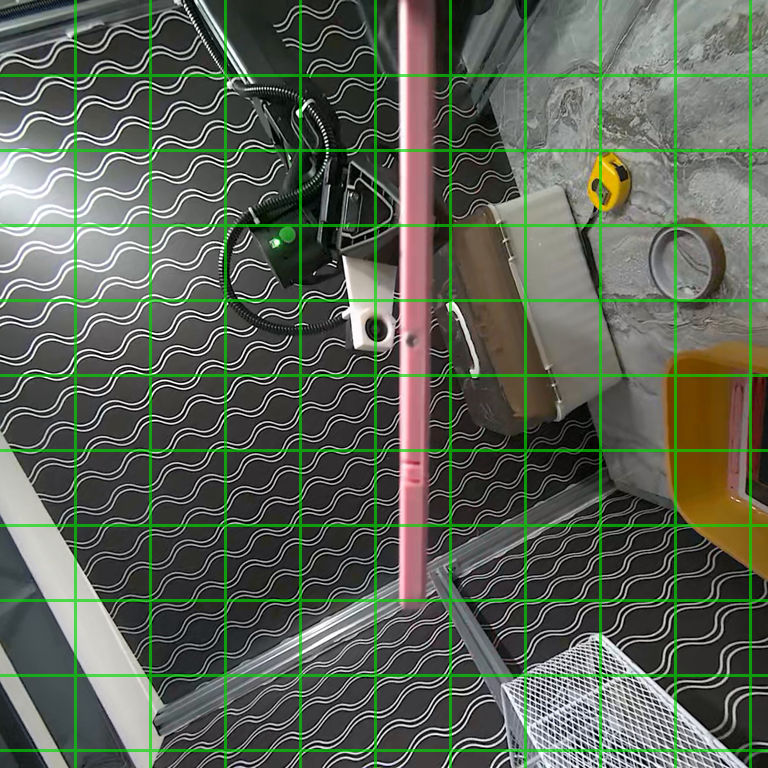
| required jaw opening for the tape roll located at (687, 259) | 8.8 cm |
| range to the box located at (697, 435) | 52.4 cm |
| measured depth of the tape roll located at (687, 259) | 48.1 cm |
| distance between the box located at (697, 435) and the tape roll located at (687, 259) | 19.6 cm |
